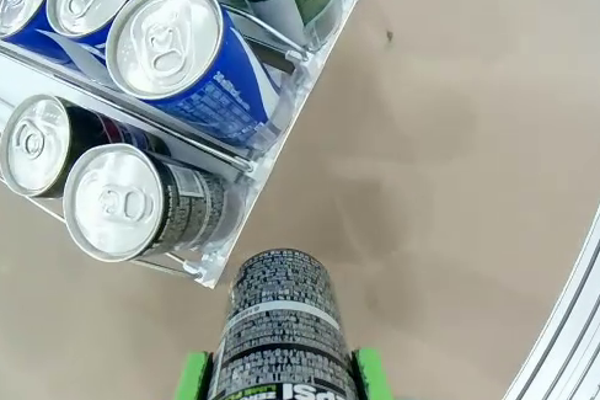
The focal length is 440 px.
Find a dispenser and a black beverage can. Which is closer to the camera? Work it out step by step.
Dispenser: at (273, 160), depth ≈ 29.4 cm
Black beverage can: at (283, 348), depth ≈ 12.5 cm
Depths: 12.5 < 29.4
Closer: black beverage can
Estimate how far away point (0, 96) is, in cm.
33.7
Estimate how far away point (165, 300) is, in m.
0.32
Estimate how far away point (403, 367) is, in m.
0.29
